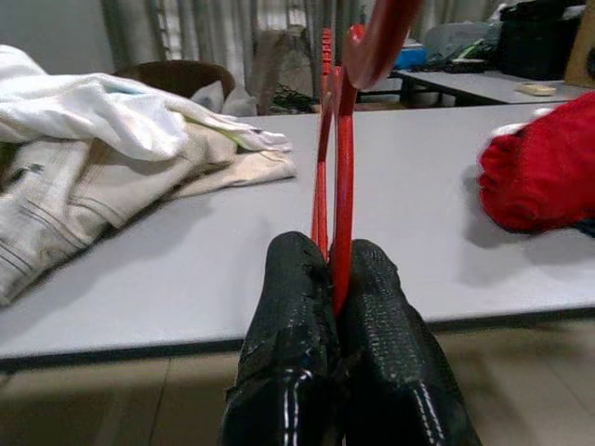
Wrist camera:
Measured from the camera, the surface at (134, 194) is 38.0 cm away.
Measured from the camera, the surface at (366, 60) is 6.0 cm away.
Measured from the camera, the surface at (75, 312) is 28.0 cm away.
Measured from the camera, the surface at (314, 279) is 7.0 cm away.
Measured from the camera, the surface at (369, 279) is 7.3 cm away.
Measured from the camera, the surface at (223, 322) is 26.8 cm away.
